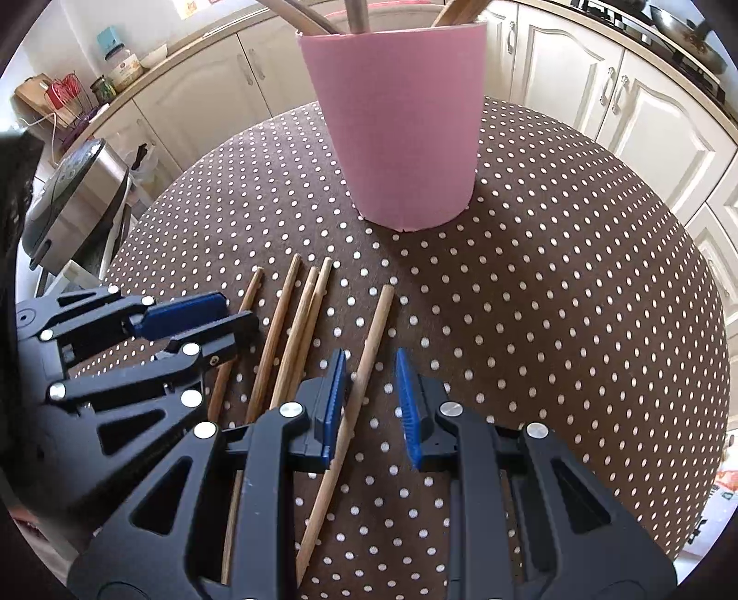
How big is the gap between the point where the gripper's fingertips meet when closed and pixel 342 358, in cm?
2.4

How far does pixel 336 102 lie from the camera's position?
0.098m

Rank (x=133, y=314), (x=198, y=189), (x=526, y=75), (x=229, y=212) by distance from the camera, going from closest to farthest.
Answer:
1. (x=133, y=314)
2. (x=229, y=212)
3. (x=198, y=189)
4. (x=526, y=75)

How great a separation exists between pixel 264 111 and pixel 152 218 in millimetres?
953

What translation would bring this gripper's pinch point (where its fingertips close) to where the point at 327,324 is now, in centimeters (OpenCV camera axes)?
(-2.4, -1.6, 1.8)

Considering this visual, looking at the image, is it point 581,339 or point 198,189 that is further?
point 198,189

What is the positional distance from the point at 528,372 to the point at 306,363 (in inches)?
4.41

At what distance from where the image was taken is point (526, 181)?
17.0 cm

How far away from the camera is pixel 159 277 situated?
183 mm

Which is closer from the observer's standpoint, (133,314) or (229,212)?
(133,314)

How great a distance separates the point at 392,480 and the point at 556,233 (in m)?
0.166

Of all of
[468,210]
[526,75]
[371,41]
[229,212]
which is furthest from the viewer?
[526,75]

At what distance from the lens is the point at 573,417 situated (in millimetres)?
104

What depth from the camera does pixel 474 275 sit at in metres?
0.147

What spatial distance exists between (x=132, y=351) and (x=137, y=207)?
0.840m

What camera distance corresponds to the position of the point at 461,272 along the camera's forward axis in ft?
0.488

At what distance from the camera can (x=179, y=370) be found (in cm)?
9.4

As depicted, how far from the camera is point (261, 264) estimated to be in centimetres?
17.1

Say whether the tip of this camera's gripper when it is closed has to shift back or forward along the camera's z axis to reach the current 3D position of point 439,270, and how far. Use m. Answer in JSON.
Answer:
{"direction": "forward", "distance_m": 0.022}

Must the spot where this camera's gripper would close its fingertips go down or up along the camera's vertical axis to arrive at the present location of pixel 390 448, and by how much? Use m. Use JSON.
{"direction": "down", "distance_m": 0.038}

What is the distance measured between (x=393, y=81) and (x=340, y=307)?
111 millimetres

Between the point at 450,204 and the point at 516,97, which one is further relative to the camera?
the point at 516,97

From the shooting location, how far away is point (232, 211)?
20.0 centimetres

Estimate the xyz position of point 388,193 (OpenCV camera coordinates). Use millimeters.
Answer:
(9, -46, 140)

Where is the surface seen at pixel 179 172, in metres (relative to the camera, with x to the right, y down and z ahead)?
(-0.794, -0.464, 0.917)

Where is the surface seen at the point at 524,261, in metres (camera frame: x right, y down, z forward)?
(0.087, -0.013, 0.145)

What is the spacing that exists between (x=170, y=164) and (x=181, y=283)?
1.076 m
